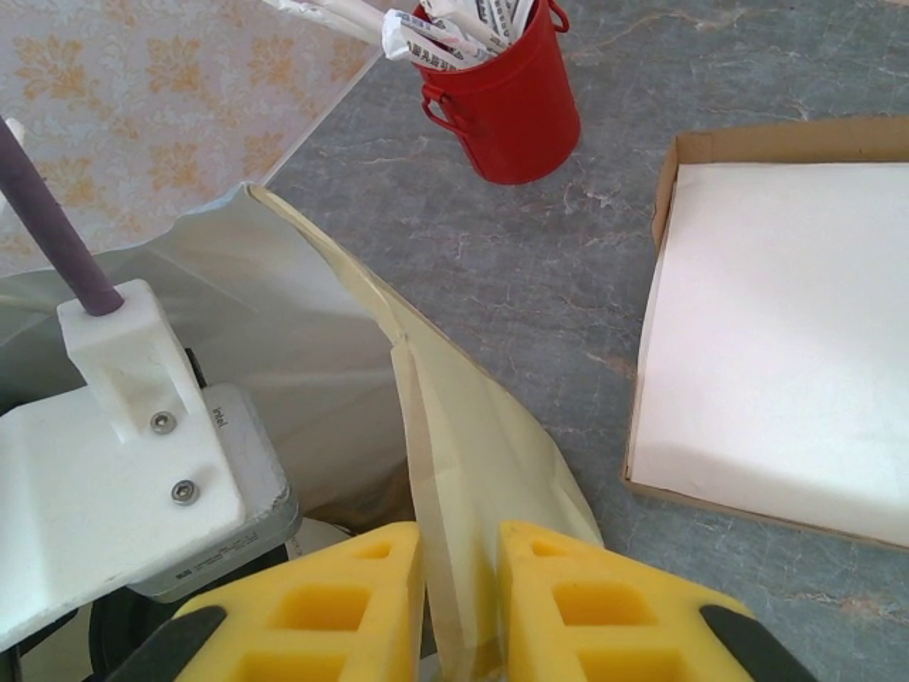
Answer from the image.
- Moving the paper bag at (279, 313) which way, right or left, would make it more off-centre in the picture? Answer in JSON.
- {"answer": "left"}
- Which vertical edge of the picture, left or right, is nearest to the paper bag at (279, 313)? Answer in JSON.
- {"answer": "left"}
- Where should a robot be, left or right of the cardboard box at (838, 141), to push it away from the side edge of the picture it's nearest? Answer in JSON.
- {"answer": "right"}
- If this photo were rotated 360 degrees, which side would the cardboard box at (838, 141) be on, left or right? Answer in JSON.
- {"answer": "right"}
